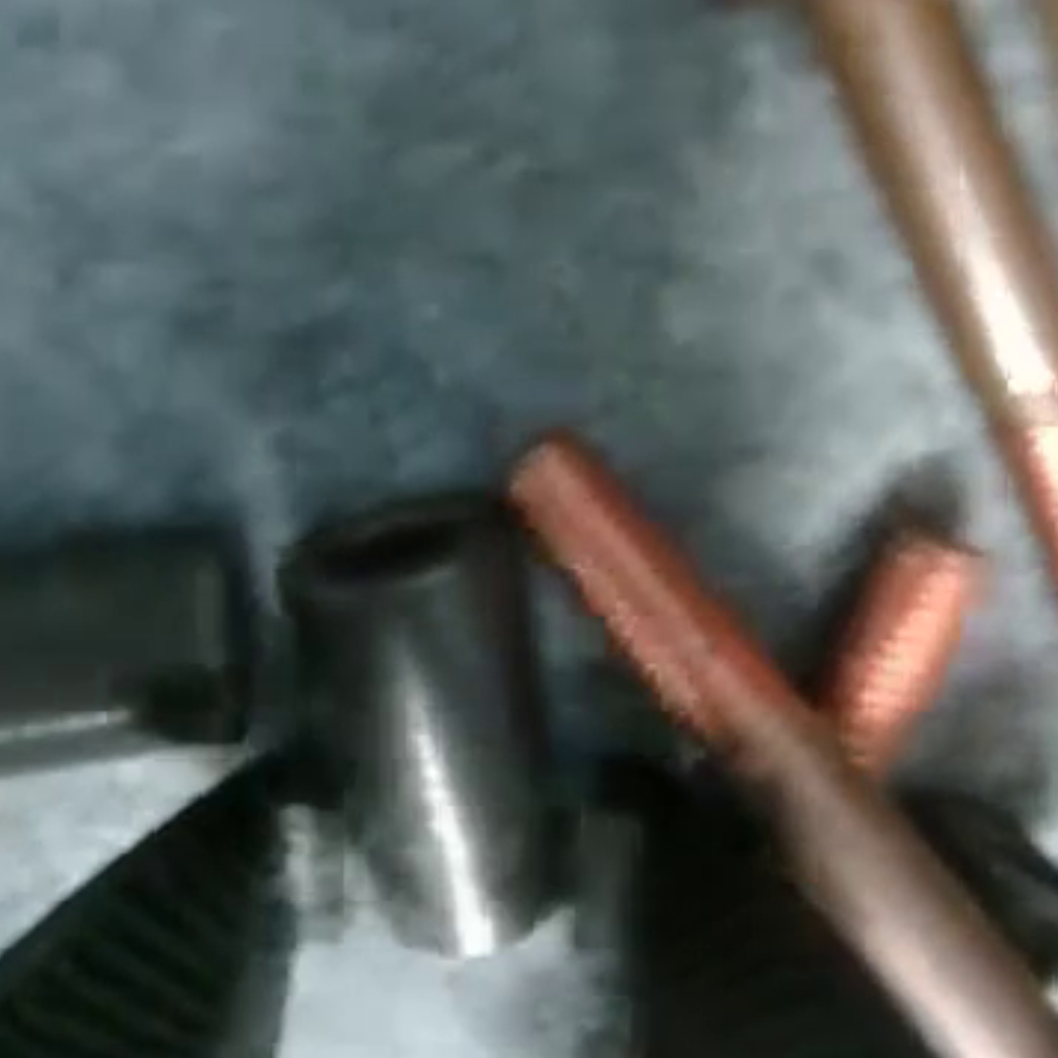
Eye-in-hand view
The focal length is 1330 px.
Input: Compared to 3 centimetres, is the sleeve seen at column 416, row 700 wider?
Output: nope
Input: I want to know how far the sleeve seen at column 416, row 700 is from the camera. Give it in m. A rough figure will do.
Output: 0.10
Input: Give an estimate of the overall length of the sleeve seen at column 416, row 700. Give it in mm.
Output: 35
